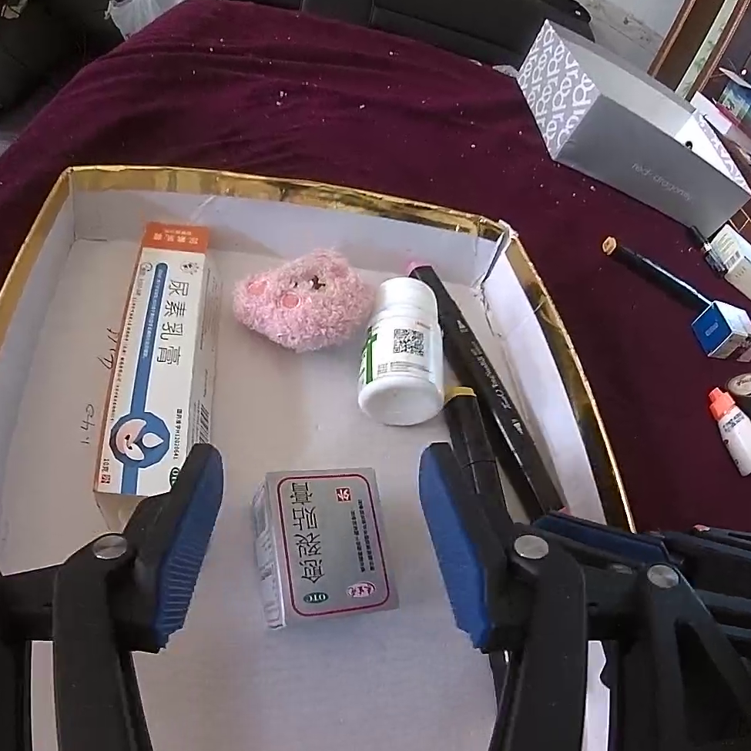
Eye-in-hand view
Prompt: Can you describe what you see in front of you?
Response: A gripper with blue pads is over a white tray with a gold rim holding medicine boxes, a white bottle, a pink fuzzy object and black markers, all on a dark red cloth with more items around it.

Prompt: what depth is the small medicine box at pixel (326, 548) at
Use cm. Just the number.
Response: 11.9

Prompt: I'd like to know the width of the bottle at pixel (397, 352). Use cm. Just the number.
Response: 3.1

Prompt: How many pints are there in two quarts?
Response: Four pints.

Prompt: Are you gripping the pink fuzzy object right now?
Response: No, it isn't in your gripper.

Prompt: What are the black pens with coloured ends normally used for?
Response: Drawing, writing or colouring.

